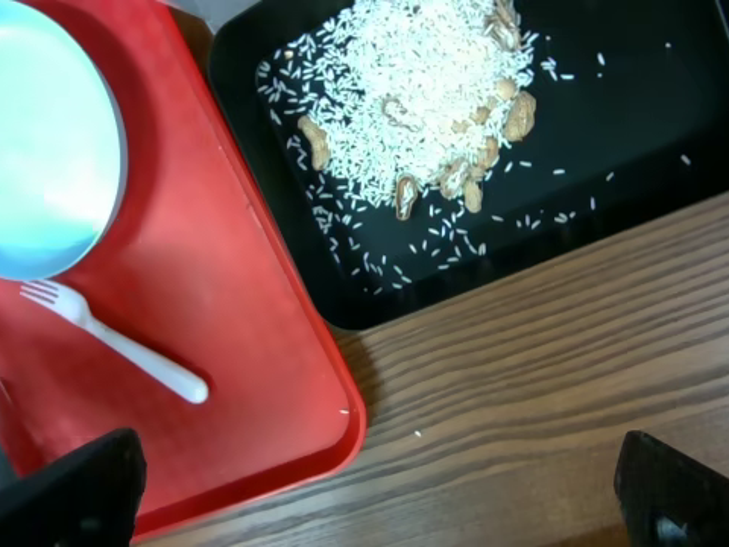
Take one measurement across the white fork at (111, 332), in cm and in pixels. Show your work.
Actual span ~ 16.0 cm
Edges: (30, 281), (207, 394)
Span in the image = sqrt((207 - 30)**2 + (394 - 281)**2) = 210 px
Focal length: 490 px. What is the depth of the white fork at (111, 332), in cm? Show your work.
Distance from the camera = focal length * actual span / span in the image = 490 * 16.0 / 210 = 37.3 cm
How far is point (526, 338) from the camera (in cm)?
30.7
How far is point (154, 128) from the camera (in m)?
0.328
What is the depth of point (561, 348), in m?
0.304
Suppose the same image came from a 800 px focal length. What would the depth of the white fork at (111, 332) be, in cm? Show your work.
Distance from the camera = focal length * actual span / span in the image = 800 * 16.0 / 210 = 61.0 cm
